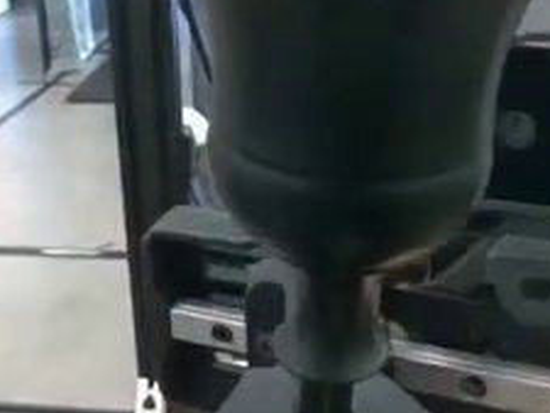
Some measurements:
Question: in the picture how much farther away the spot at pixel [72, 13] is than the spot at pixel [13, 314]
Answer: The depth gap between the spot at pixel [13, 314] and the farther spot at pixel [72, 13] is 303.9 cm.

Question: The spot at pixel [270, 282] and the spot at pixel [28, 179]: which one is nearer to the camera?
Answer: Checking the spot at pixel [270, 282] against the spot at pixel [28, 179], the one with less depth is the spot at pixel [270, 282].

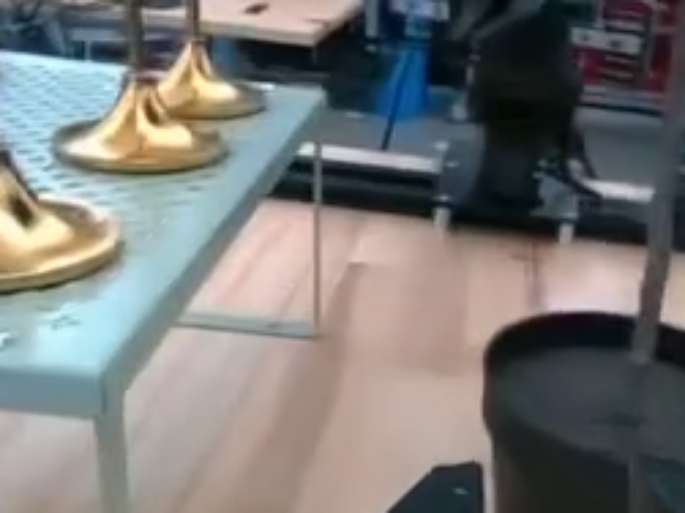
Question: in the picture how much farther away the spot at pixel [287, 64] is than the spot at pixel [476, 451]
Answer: The depth gap between the spot at pixel [476, 451] and the farther spot at pixel [287, 64] is 179.8 cm.

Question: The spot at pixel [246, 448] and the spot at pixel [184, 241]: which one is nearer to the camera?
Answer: Checking the spot at pixel [246, 448] against the spot at pixel [184, 241], the one with less depth is the spot at pixel [184, 241].

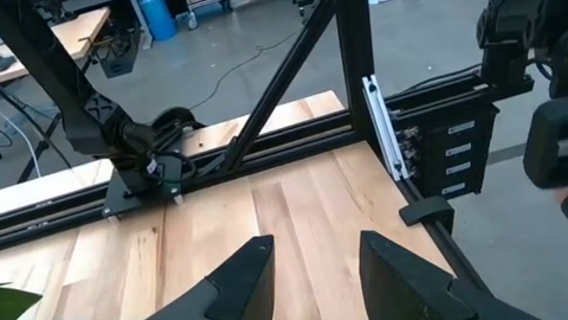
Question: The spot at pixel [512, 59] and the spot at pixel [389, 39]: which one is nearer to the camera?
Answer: Checking the spot at pixel [512, 59] against the spot at pixel [389, 39], the one with less depth is the spot at pixel [512, 59].

